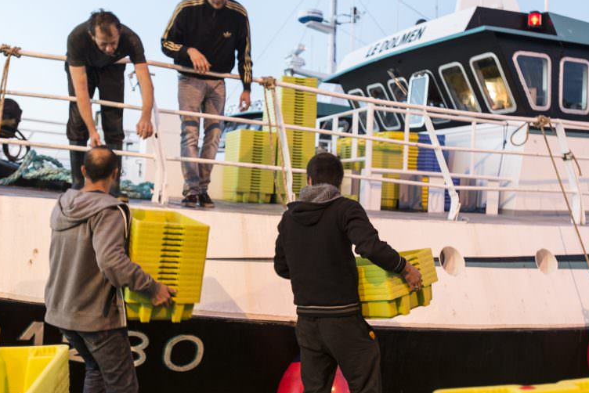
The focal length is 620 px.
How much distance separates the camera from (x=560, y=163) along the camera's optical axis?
791 centimetres

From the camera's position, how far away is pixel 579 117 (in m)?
8.31

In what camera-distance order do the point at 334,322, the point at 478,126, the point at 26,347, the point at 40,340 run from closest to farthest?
the point at 26,347, the point at 334,322, the point at 40,340, the point at 478,126

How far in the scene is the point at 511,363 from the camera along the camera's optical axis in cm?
517

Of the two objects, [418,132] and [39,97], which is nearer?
[39,97]

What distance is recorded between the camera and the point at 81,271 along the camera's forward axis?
314 cm

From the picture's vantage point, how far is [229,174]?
7.22 metres

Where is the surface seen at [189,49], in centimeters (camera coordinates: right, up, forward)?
(-82, 114, 482)

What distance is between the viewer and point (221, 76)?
16.2ft

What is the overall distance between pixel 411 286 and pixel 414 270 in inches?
3.6

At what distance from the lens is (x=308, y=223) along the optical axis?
3.32m

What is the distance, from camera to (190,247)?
10.8ft

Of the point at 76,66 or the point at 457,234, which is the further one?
the point at 457,234

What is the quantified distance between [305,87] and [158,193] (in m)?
1.38

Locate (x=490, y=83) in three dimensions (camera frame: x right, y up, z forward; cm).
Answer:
(264, 152, 829)

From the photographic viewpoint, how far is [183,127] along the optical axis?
16.5 feet

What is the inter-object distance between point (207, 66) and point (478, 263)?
274 cm

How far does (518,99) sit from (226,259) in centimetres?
528

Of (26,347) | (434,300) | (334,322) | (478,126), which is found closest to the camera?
(26,347)

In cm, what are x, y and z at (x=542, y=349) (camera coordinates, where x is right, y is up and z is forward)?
(213, -132, 532)

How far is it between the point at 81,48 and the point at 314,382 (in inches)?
103

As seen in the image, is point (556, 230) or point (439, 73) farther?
point (439, 73)

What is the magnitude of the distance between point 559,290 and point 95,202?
418cm
